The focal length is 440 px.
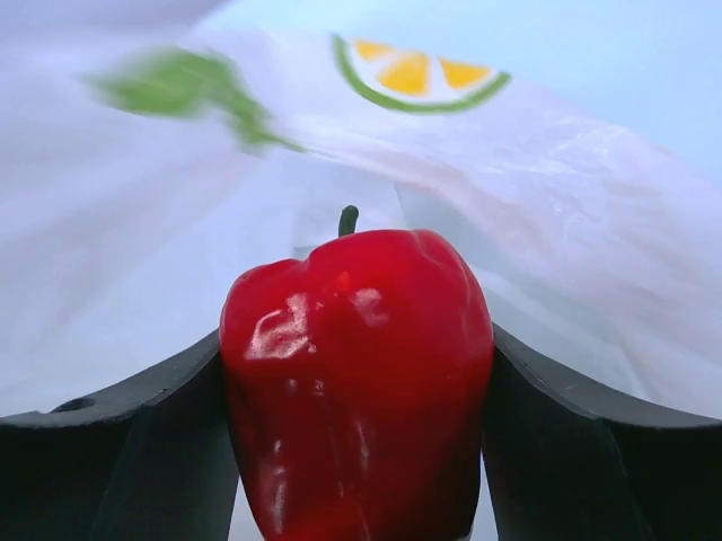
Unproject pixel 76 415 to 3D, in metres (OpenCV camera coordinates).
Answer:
(-0.043, 0.022, 0.066)

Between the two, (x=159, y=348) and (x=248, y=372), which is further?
(x=159, y=348)

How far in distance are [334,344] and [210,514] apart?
51mm

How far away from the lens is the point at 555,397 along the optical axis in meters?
0.078

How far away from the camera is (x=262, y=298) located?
99 millimetres

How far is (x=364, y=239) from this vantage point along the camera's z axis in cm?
10.0

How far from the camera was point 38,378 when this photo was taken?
1.182 ft

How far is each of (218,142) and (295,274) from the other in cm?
34.3

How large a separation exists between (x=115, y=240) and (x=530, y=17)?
1.369 feet

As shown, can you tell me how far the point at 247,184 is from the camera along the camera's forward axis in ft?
1.245

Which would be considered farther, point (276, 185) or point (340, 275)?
point (276, 185)

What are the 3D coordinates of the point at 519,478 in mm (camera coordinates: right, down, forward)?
(35, 46, 95)

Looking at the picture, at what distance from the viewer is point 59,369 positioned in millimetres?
359

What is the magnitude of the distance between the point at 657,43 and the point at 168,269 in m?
0.432

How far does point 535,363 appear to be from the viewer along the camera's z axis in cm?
9.7

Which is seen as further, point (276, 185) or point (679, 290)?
point (276, 185)

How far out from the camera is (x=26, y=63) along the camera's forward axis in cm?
44.0

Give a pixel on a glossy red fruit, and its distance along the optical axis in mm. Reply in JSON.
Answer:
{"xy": [355, 384], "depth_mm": 92}
